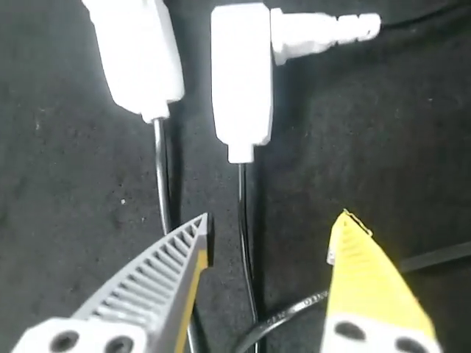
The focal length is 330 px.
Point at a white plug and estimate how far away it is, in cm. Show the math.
Position in the image: (323, 31)
Opposite edges: (271, 36), (374, 36)
Size in pixels = 374 - 271 = 103 px
Actual size ~ 3.7 cm
Distance from the camera = focal length * actual size / size in pixels = 330 * 3.7 / 103 = 11.9 cm
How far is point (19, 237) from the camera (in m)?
0.172
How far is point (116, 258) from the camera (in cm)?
15.6
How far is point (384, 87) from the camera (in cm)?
13.0
